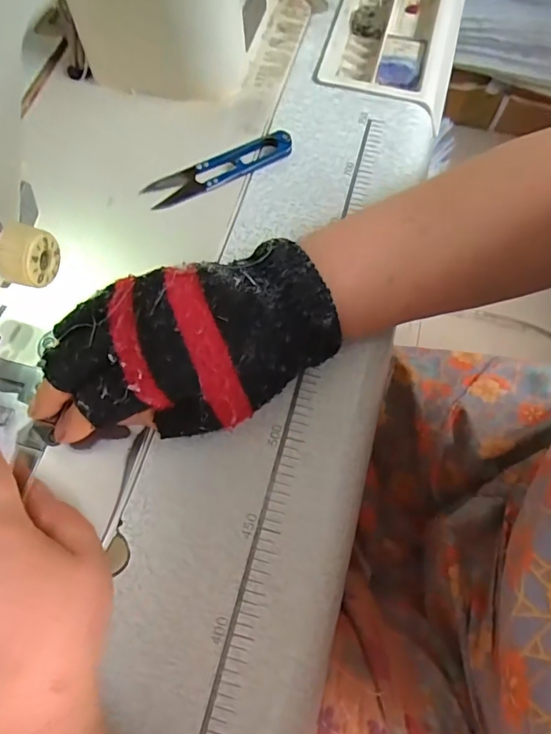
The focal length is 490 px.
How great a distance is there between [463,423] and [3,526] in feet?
1.149

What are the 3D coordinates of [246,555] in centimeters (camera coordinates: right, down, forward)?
(-1.5, 9.4, 24.0)

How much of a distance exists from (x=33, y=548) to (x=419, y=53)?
0.441 m

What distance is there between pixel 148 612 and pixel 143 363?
0.387 feet

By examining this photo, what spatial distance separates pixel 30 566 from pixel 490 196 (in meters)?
0.293

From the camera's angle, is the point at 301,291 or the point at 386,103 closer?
the point at 301,291

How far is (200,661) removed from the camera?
0.723 ft

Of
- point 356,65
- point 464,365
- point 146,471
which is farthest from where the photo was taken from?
point 464,365

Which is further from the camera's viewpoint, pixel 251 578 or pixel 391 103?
pixel 391 103

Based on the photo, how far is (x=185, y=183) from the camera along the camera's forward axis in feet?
1.123

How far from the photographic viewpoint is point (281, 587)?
0.234 m

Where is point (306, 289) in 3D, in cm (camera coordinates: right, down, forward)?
(1.5, -3.7, 24.1)

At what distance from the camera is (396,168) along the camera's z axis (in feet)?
1.153

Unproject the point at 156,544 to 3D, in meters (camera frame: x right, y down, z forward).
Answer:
(-0.059, 0.089, 0.242)

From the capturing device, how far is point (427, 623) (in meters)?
0.361

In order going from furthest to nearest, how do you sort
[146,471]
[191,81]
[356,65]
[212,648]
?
1. [356,65]
2. [191,81]
3. [146,471]
4. [212,648]

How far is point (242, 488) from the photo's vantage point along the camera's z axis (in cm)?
25.4

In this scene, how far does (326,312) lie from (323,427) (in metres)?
0.065

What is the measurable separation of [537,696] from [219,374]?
0.183 m

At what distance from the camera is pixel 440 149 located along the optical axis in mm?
1119

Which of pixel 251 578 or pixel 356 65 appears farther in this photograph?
pixel 356 65

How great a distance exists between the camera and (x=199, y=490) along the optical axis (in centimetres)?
25.4

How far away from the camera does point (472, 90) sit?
131.4 cm
